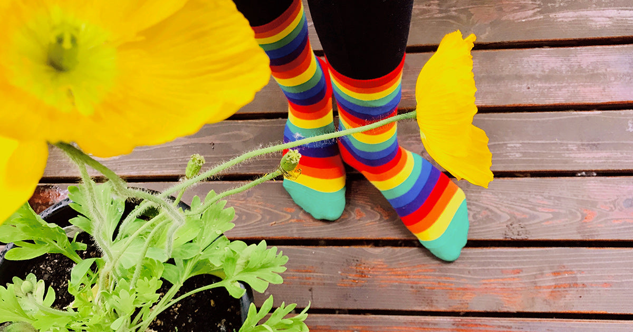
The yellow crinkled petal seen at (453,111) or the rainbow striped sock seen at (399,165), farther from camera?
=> the rainbow striped sock
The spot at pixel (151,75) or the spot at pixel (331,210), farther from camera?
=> the spot at pixel (331,210)
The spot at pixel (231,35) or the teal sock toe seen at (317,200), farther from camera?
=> the teal sock toe seen at (317,200)
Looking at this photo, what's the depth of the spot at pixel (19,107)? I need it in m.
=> ~0.21 meters
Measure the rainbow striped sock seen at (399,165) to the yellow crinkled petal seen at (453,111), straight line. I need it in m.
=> ~0.33 meters
